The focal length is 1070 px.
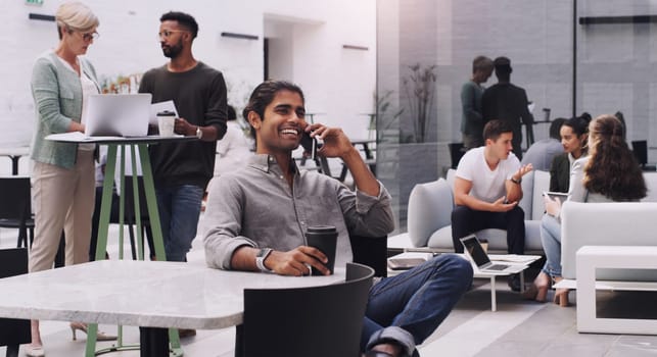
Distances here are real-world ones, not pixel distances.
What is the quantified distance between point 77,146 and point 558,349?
250 centimetres

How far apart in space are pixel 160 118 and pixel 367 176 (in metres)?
1.60

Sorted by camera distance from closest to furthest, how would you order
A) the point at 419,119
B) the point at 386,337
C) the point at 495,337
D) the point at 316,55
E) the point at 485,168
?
the point at 386,337, the point at 495,337, the point at 485,168, the point at 419,119, the point at 316,55

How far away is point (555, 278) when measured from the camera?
6.61 meters

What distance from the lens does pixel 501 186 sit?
718cm

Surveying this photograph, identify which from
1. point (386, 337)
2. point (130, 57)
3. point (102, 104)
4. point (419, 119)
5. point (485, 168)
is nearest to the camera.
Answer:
point (386, 337)

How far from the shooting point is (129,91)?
14.0m

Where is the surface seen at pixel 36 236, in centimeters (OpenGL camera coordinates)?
(-137, -27, -500)

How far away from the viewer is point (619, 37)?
27.7ft

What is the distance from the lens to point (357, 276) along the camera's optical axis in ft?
8.68

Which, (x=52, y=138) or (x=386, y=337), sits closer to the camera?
(x=386, y=337)

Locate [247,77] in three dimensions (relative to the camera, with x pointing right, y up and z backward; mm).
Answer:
(-1308, 1648, -17281)

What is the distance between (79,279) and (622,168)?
14.2 ft

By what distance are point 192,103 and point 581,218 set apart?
239cm

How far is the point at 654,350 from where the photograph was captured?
516 centimetres

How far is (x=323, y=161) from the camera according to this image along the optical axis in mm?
14609

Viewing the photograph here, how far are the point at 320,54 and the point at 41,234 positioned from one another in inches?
582

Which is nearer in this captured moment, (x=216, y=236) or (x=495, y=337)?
(x=216, y=236)

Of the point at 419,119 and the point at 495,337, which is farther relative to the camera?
the point at 419,119

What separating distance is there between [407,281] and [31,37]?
984 centimetres

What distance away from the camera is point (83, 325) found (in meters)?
5.35

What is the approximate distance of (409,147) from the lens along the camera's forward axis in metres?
9.09

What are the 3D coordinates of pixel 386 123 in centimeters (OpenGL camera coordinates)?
(50, 47, -910)
